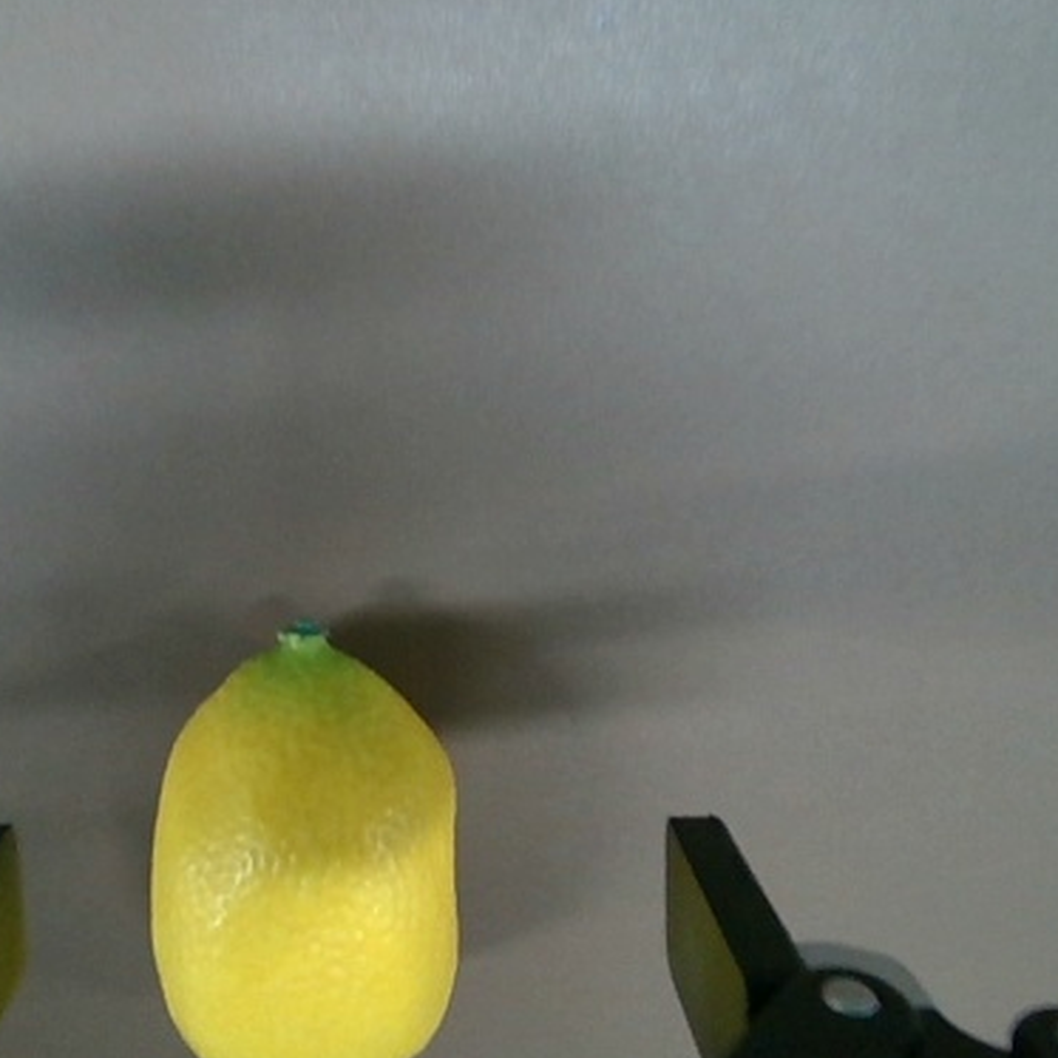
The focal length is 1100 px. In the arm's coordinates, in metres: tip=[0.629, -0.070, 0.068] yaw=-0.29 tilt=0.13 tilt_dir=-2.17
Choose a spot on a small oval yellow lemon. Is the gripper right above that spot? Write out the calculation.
Small oval yellow lemon: pixel (304, 872)
Going straight down, the gripper lands at: (369, 685)
Gap right in the picture ~ -0.010 m
Gap up in the picture ~ -0.021 m
Picture right, in the arm's axes = (cos(yaw), sin(yaw)) = (cos(-0.29), sin(-0.29)) = (0.958, -0.286)
Picture up, in the arm's axes = (-sin(yaw), cos(yaw)) = (0.286, 0.958)
Move = gap right * picture right + gap up * picture up = -0.010 * (0.958, -0.286) + (-0.021) * (0.286, 0.958) = (-0.016, -0.017) m
Goal = tip + move = (0.629, -0.070) + (-0.016, -0.017) = (0.613, -0.087) m
Length of the move = sqrt((-0.016)**2 + (-0.017)**2) = 0.023 m
Lined up (within 0.02 m)? 0.023 >= 0.02, so no
